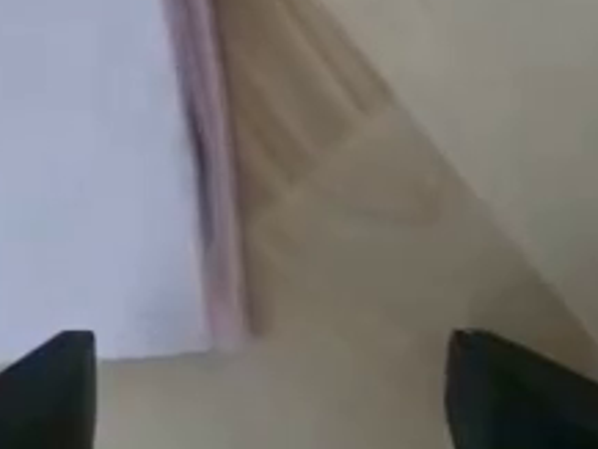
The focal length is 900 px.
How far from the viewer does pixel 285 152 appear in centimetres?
12.0

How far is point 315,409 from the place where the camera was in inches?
4.83

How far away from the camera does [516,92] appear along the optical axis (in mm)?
108

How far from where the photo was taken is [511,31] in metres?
0.11

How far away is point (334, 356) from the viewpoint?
121 mm

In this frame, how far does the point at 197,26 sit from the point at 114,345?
1.92 inches

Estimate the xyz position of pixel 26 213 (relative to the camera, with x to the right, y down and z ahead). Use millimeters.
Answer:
(-43, -2, 136)

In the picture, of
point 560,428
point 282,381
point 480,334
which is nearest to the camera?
point 560,428

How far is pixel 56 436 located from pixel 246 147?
0.173ft

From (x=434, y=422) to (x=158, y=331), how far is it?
0.04 metres

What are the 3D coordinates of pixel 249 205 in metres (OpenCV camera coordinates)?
(-0.007, -0.003, 0.123)

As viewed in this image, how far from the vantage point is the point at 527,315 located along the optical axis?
0.362 ft

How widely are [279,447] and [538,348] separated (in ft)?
0.13

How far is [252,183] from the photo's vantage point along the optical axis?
123mm

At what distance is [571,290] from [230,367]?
0.05 metres

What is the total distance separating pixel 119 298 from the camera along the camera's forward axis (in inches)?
5.15

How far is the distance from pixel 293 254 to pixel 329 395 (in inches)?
0.77

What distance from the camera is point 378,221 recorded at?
0.12 m

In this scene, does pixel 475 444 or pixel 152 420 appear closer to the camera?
pixel 475 444

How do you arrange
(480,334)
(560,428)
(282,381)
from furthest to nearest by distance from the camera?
(282,381) > (480,334) > (560,428)

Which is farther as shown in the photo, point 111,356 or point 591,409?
point 111,356

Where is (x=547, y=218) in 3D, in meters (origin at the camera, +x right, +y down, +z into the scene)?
(0.028, -0.001, 0.108)

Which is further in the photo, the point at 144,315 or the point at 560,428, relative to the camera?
the point at 144,315
